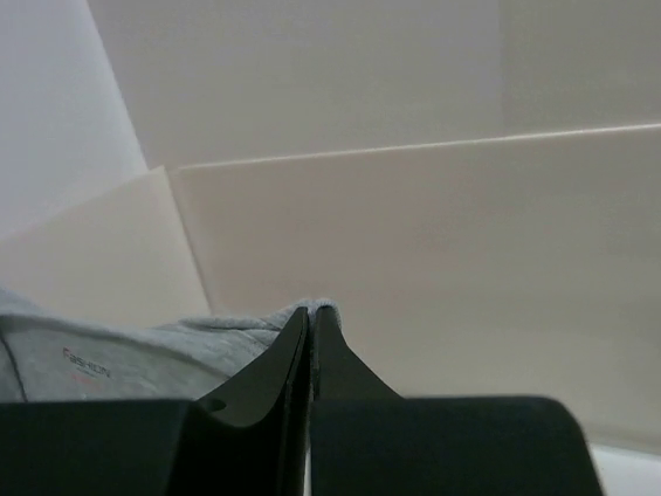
From the lens, point (417, 172) is about 70.0 cm away.
In the comparison between point (247, 213) and point (425, 262), the closer to the camera is point (425, 262).
The distance separating point (247, 213) and point (219, 96) is roughly 21.8 cm.
Comparing how far point (479, 111) and point (219, 96) are from the camera, the nearer is point (479, 111).
Point (479, 269) appears at a camera distance of 72.9 cm.
The distance from the camera to point (455, 205) is 69.7 cm.
The real-world distance between point (425, 262) and point (479, 111) is approximately 25.5 cm.
